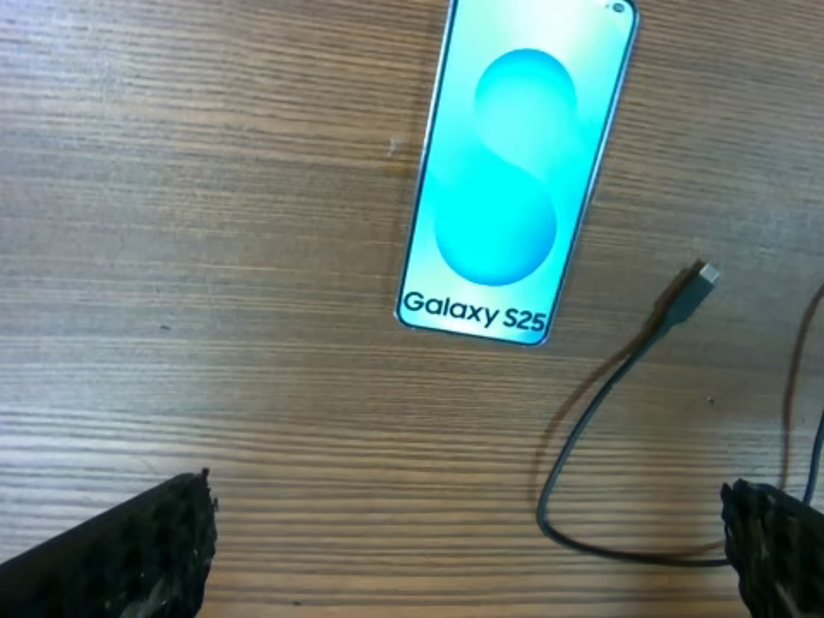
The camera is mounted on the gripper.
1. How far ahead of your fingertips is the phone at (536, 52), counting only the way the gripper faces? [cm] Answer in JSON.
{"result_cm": 16.1}
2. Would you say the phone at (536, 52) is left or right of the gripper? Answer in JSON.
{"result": "right"}
